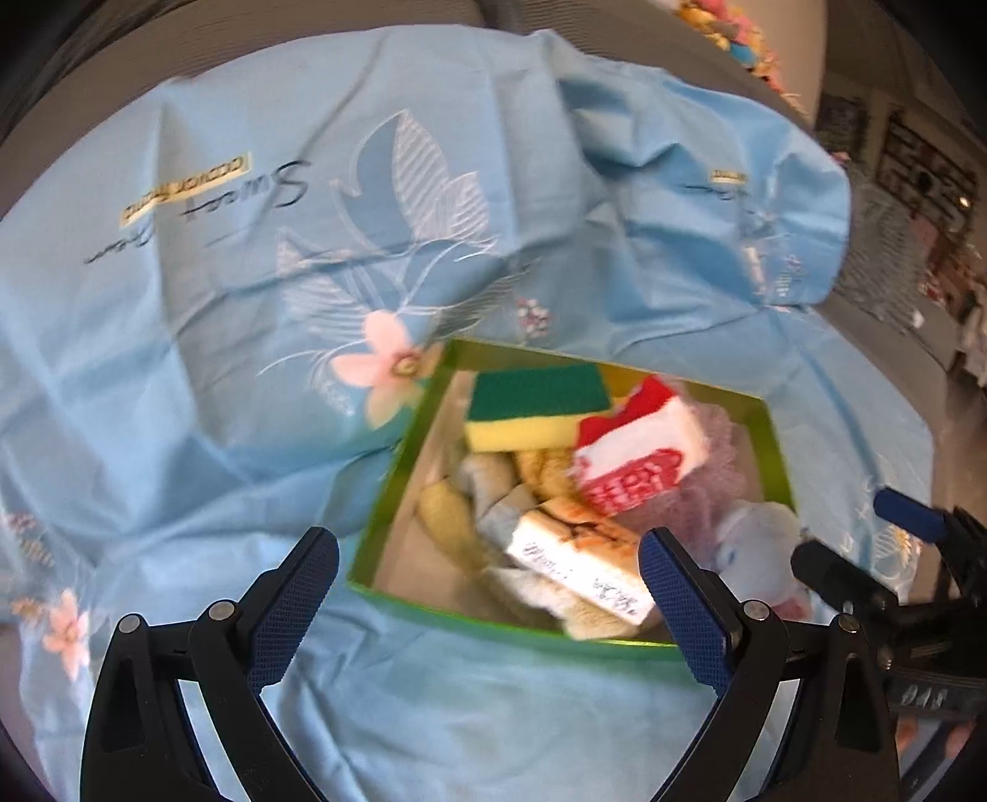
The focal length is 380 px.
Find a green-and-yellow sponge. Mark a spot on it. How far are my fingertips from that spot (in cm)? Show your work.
Where the fingertips would meet: at (489, 519), depth ≈ 13.1 cm
Green-and-yellow sponge: at (519, 410), depth ≈ 22.8 cm
Ahead = object depth − fingertip depth = 22.8 − 13.1 = 9.7 cm
Right of the fingertips ≈ 1.8 cm
Down from the fingertips ≈ -4.1 cm
Straight-line distance = √(ahead² + right² + down²) = √(9.7² + 1.8² + (-4.1)²) = 10.7 cm
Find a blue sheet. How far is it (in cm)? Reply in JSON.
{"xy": [361, 198], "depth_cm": 20.2}
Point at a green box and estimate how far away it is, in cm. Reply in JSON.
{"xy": [464, 355], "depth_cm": 30.2}
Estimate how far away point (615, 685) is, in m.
0.190
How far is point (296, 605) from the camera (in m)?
0.078
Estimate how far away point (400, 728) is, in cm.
17.4
